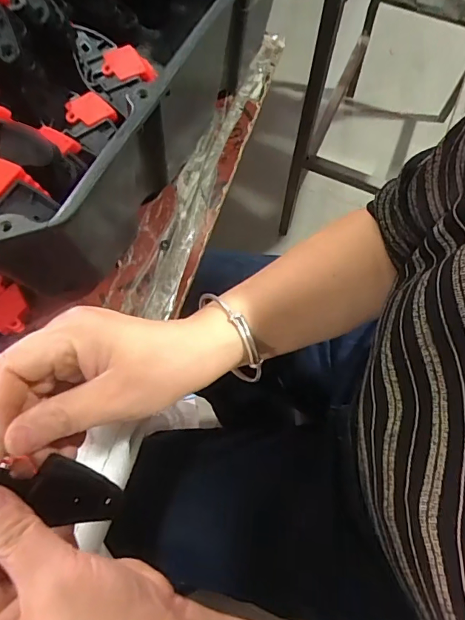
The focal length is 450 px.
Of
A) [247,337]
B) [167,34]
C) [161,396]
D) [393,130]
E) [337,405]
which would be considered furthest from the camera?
[393,130]

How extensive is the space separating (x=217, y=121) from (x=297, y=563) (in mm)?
449

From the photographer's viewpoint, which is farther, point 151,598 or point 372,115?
point 372,115

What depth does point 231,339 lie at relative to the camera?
26.5cm

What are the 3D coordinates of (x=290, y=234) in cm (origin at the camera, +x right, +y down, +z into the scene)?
(18.5, -23.9, 141.7)

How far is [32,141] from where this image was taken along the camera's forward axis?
0.311 m

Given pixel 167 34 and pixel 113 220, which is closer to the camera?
pixel 113 220

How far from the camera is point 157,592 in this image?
0.210 m

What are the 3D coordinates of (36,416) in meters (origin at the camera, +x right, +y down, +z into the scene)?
(-0.097, 0.053, 0.220)

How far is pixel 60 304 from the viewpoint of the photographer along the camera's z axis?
1.281 feet

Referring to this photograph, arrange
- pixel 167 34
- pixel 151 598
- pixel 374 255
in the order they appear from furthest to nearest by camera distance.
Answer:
pixel 167 34
pixel 374 255
pixel 151 598

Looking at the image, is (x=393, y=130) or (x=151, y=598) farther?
(x=393, y=130)

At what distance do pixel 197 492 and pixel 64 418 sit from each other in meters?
0.275

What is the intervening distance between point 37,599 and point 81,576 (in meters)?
0.018

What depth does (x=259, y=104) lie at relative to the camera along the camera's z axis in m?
0.481

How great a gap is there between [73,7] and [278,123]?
3.060 ft

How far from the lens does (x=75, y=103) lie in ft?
1.261

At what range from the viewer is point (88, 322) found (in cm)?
23.0

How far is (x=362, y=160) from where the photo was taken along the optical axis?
140.4 cm

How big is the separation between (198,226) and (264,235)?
96.9 cm

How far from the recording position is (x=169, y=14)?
507 millimetres

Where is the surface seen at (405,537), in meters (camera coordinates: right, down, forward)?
(0.086, 0.113, 0.221)

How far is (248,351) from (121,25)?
0.392 metres
